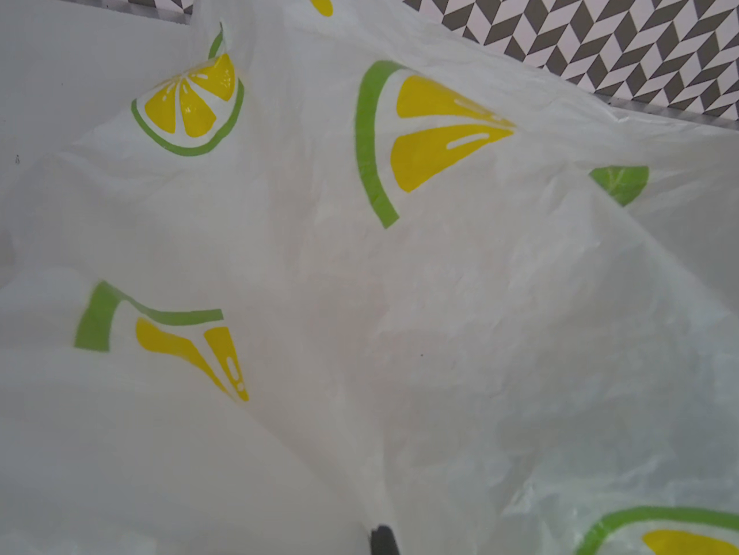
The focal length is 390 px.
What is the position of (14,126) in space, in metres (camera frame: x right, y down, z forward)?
(-0.276, -0.108, 0.295)

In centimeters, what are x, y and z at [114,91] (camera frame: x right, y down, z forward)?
(-21.7, -14.5, 33.0)

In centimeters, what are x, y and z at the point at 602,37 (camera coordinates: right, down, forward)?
(23.4, -22.5, 43.2)

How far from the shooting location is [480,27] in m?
0.413

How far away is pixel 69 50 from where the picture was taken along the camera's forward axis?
13.38 inches

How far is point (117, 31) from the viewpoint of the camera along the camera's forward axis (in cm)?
36.2

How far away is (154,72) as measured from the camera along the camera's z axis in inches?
13.79

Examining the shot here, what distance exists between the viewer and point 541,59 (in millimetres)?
446

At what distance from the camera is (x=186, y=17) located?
38.5 cm

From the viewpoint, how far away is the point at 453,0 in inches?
15.37

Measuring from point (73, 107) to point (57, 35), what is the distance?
0.267 feet

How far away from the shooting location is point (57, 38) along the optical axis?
0.342 meters

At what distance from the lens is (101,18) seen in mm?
364

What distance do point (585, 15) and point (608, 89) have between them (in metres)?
0.098
